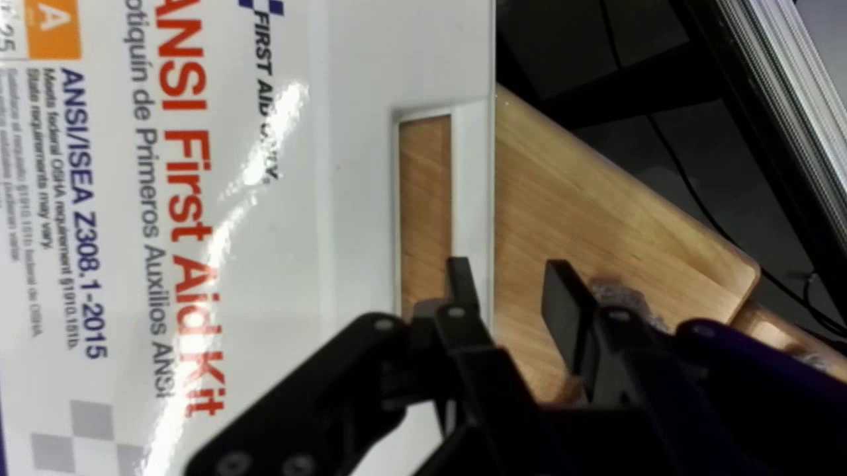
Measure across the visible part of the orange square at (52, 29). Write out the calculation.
True span ≈ 2.0 cm
Edge pixels: (26, 31), (79, 28)
Apparent span = √((79 − 26)² + (31 − 28)²) = 53 px
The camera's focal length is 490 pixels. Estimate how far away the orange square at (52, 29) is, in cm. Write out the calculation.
Depth = focal length × true span ÷ apparent span = 490 × 2.0 ÷ 53 = 18.5 cm
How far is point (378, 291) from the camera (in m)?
0.215
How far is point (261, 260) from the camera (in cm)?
21.0
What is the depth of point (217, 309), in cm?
21.1
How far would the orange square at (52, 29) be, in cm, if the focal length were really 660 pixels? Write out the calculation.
Depth = focal length × true span ÷ apparent span = 660 × 2.0 ÷ 53 = 24.9 cm
